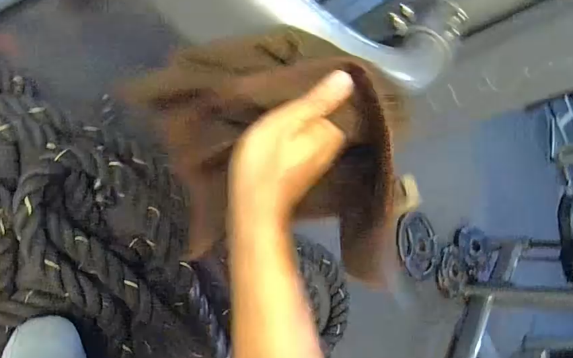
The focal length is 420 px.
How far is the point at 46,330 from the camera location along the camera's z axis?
0.539 metres

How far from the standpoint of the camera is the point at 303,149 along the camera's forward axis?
287mm

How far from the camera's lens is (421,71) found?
0.400m

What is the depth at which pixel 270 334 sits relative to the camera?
0.288 m

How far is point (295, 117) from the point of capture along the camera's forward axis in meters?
0.280

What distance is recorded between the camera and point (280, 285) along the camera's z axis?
0.290 metres

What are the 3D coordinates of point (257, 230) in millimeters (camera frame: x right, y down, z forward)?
(-21, 36, 289)

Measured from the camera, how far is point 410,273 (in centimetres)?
127.9

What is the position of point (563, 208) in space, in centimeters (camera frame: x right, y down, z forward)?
(107.9, 6.4, 133.8)

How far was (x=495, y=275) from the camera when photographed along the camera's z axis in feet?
5.115

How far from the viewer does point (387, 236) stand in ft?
4.141

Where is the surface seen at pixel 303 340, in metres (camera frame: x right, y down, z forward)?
(0.015, 0.119, 0.292)
